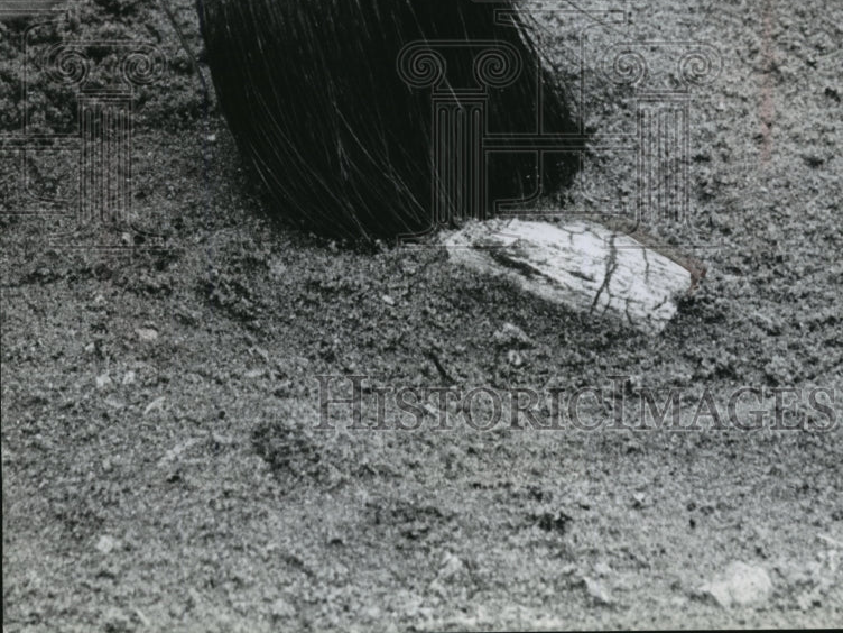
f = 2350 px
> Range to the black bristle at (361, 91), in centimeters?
roughly 41.1 centimeters
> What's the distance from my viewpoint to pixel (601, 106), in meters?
roughly 0.433 meters
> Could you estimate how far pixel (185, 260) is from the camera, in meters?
roughly 0.398 meters
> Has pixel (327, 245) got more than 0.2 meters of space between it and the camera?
yep
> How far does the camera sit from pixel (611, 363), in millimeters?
roughly 389 millimeters
